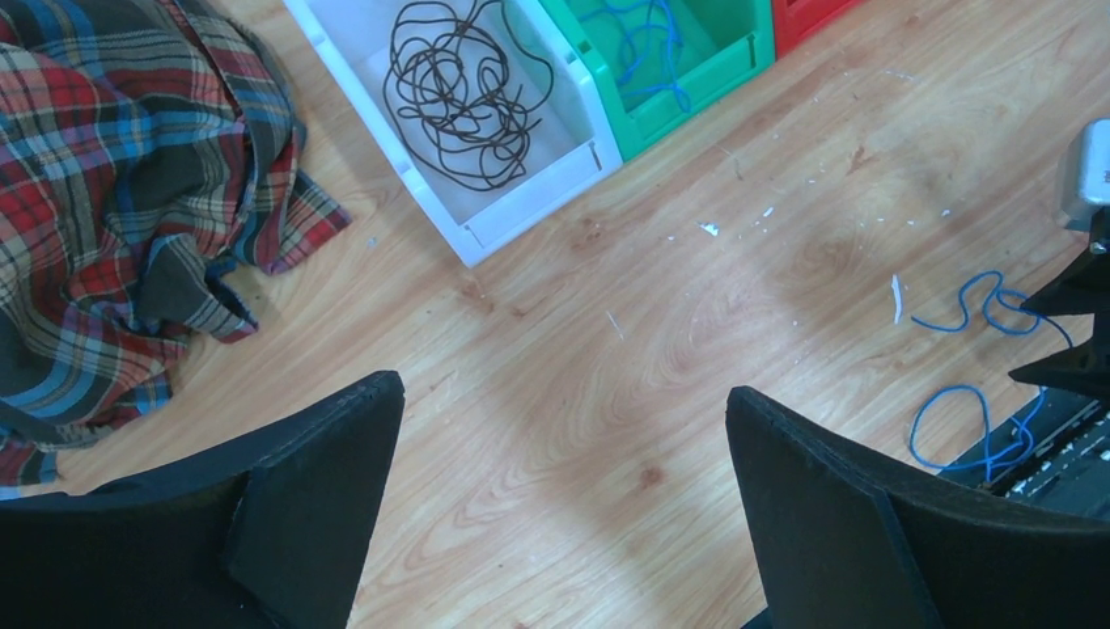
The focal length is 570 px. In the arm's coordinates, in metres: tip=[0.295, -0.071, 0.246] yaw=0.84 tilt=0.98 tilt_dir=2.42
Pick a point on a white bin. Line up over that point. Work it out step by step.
White bin: pixel (479, 219)
Going straight down, the gripper lands at: (570, 384)
Gap right in the image ≈ -0.057 m
Gap up in the image ≈ 0.098 m
Image right, in the arm's axes = (cos(yaw), sin(yaw)) = (cos(0.84), sin(0.84)) = (0.667, 0.745)
Image up, in the arm's axes = (-sin(yaw), cos(yaw)) = (-0.745, 0.667)
Move = gap right × image right + gap up × image up = -0.057 × (0.667, 0.745) + 0.098 × (-0.745, 0.667) = (-0.111, 0.023) m
New position = tip + move = (0.295, -0.071) + (-0.111, 0.023) = (0.184, -0.048) m
Length of the move = √((-0.111)² + 0.023²) = 0.113 m
Lined up to begin with (within 0.02 m)? 0.113 ≥ 0.02, so no
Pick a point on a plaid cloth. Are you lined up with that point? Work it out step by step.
Plaid cloth: pixel (156, 190)
Going straight down, the gripper lands at: (570, 384)
Gap right in the image ≈ -0.251 m
Gap up in the image ≈ 0.111 m
Image right, in the arm's axes = (cos(yaw), sin(yaw)) = (cos(0.84), sin(0.84)) = (0.667, 0.745)
Image up, in the arm's axes = (-sin(yaw), cos(yaw)) = (-0.745, 0.667)
Move = gap right × image right + gap up × image up = -0.251 × (0.667, 0.745) + 0.111 × (-0.745, 0.667) = (-0.250, -0.113) m
New position = tip + move = (0.295, -0.071) + (-0.250, -0.113) = (0.045, -0.184) m
Length of the move = √((-0.250)² + (-0.113)²) = 0.274 m
Lined up (within 0.02 m)? 0.274 ≥ 0.02, so no
